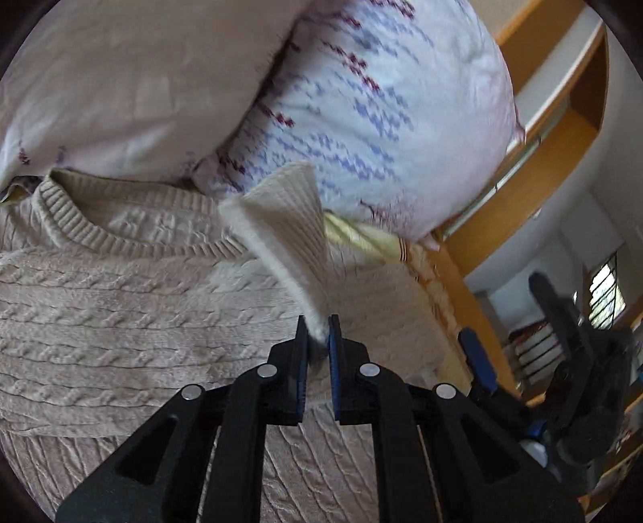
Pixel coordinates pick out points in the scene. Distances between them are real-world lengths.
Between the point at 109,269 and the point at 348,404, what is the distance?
0.609 feet

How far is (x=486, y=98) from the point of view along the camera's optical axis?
0.19 m

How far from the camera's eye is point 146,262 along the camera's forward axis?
0.533 feet

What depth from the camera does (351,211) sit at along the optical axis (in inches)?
10.36

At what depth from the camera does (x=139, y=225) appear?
0.16 m

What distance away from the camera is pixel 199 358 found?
0.490 ft

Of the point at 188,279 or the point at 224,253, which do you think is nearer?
the point at 188,279

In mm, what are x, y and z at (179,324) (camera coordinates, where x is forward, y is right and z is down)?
(154, -102, 45)

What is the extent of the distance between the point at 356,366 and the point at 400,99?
8.47 inches

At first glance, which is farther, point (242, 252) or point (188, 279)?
point (242, 252)

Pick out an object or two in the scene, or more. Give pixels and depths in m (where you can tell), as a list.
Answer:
- beige cable-knit sweater (133, 306)
- flowered pillow (362, 108): 0.187 m
- sleeve (289, 217)
- plainer pinkish pillow (133, 84)

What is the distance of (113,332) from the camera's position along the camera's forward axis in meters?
0.12

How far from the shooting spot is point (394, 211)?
0.27m

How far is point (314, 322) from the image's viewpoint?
0.10 metres

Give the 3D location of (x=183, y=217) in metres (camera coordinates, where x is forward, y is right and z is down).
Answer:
(0.198, -0.124, -0.041)

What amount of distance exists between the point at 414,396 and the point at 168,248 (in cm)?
20.3

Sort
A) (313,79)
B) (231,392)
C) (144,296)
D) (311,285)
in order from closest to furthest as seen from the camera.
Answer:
(231,392), (311,285), (144,296), (313,79)

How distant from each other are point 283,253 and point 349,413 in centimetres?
6.1
